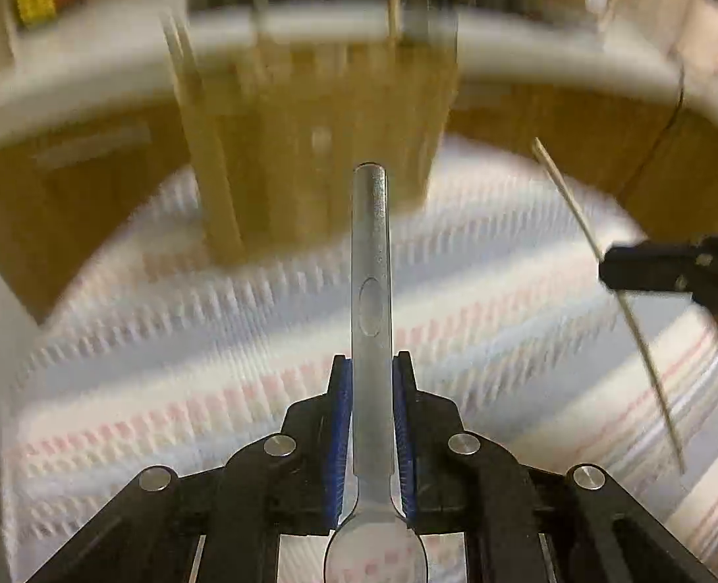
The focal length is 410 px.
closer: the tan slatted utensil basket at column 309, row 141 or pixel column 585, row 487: Pixel column 585, row 487.
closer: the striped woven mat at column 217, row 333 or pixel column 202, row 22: The striped woven mat at column 217, row 333.
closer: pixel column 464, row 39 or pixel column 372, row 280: Pixel column 372, row 280.
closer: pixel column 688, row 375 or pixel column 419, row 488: Pixel column 419, row 488.
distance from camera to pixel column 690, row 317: 292 mm.
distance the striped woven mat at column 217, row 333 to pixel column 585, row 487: 233 mm.
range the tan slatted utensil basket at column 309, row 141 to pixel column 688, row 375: 346 mm.
